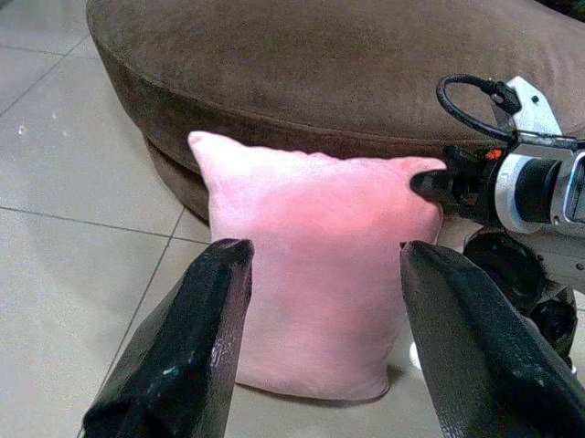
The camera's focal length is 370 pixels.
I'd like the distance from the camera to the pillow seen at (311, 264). 38.7 cm.
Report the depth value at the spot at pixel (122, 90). 54.0 cm.
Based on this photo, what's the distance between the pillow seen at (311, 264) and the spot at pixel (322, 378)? 18.6 cm.
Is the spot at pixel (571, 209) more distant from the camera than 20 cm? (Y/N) Y.
